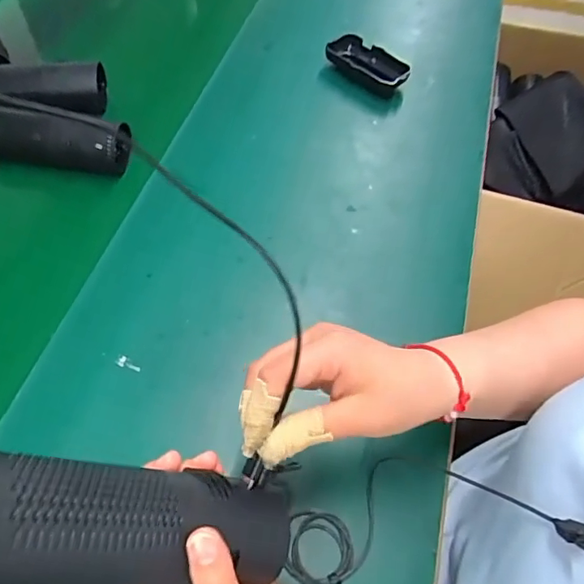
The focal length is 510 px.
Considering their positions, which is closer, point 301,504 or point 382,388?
point 382,388

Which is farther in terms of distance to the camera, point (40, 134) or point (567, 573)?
point (40, 134)

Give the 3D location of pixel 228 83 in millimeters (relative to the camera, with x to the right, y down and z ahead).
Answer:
(-74, -242, 577)

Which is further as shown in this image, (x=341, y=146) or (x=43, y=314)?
(x=341, y=146)

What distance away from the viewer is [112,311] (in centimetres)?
45.3

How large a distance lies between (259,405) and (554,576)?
15.7 cm

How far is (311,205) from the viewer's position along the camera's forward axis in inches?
21.04

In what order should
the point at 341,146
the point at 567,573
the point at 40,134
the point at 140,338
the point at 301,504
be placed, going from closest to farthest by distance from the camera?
the point at 567,573 → the point at 301,504 → the point at 140,338 → the point at 40,134 → the point at 341,146

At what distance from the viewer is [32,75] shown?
56.8 cm

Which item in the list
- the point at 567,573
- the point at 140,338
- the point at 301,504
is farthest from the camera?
the point at 140,338

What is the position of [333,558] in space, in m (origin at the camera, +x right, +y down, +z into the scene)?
(0.028, 0.184, 0.365)

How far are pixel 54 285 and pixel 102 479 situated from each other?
14.26 inches

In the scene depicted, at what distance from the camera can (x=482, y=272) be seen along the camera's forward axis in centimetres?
66.0

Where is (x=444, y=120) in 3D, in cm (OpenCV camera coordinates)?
(19.1, -21.7, 65.5)

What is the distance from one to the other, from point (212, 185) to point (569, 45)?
78.0cm

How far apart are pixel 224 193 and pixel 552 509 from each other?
371mm

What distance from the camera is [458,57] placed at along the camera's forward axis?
712mm

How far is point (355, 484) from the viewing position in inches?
15.07

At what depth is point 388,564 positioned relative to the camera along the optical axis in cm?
36.5

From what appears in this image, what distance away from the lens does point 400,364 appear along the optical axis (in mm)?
312

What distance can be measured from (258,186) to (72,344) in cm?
24.1

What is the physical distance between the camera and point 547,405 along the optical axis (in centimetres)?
32.0

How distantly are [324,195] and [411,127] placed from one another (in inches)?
6.98
